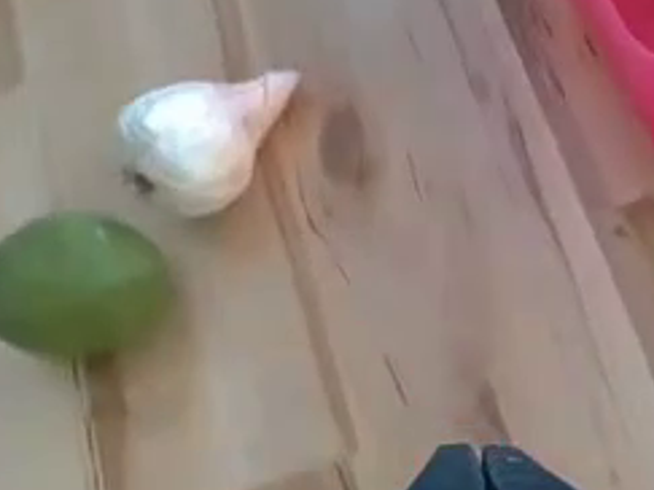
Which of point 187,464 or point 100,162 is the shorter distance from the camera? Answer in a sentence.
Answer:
Of point 187,464 and point 100,162, the lower depth value goes to point 187,464.
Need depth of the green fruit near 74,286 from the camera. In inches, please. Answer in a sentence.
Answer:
In this image, the depth of the green fruit near 74,286 is roughly 10.8 inches.
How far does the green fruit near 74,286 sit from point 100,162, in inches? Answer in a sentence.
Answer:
Measured in 3D, the distance from point 100,162 to the green fruit near 74,286 is 3.1 inches.
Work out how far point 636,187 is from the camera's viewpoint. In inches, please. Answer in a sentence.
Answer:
From where the picture was taken, point 636,187 is about 10.1 inches away.
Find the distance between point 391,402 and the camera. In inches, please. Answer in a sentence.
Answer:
From where the picture was taken, point 391,402 is about 10.3 inches away.
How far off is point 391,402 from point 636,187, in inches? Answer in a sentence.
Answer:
Going straight from point 636,187 to point 391,402 covers 3.8 inches.
